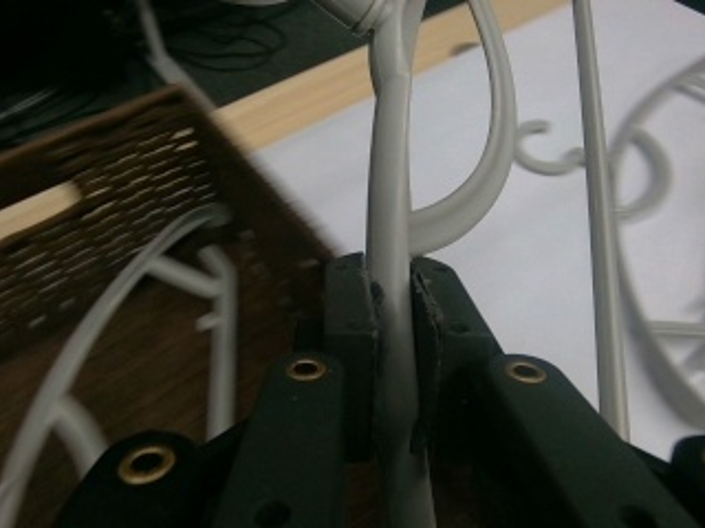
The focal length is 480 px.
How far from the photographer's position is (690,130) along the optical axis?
1.479ft

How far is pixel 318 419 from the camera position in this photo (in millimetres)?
62

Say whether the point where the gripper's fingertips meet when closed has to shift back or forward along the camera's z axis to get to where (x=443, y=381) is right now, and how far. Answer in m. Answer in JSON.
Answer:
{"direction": "back", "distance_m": 0.034}

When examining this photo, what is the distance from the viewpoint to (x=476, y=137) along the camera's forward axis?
0.44m

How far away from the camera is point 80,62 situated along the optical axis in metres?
1.38

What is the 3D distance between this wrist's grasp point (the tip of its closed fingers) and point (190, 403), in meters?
0.22

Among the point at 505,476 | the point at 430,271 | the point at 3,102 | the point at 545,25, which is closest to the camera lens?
the point at 505,476

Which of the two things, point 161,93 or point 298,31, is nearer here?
point 161,93

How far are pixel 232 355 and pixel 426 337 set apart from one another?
23.3cm

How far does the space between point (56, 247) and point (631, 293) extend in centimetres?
39.5

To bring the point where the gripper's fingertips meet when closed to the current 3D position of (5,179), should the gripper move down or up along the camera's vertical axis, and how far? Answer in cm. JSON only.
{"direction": "up", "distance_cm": 5.3}

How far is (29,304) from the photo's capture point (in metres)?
0.31

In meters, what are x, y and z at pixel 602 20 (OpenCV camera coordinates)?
(0.289, -0.282, 0.554)

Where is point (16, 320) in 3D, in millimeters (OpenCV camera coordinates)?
(-225, 38, 315)

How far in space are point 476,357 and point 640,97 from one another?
0.51 meters

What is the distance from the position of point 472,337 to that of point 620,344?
0.30 meters

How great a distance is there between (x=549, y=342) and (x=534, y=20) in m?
0.41

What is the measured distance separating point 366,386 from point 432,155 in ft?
1.24

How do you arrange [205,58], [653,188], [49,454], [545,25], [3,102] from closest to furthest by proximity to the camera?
1. [49,454]
2. [653,188]
3. [545,25]
4. [3,102]
5. [205,58]

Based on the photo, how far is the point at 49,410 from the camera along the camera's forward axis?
23.5 cm

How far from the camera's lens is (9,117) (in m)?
1.35

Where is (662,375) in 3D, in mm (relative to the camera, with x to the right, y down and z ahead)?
(203, 73, 315)

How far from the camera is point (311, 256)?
0.24 m

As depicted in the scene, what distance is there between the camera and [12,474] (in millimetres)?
262

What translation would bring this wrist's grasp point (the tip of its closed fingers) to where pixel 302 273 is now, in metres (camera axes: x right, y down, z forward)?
(-0.035, -0.002, 0.155)

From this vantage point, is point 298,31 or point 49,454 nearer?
point 49,454

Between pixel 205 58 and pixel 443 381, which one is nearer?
pixel 443 381
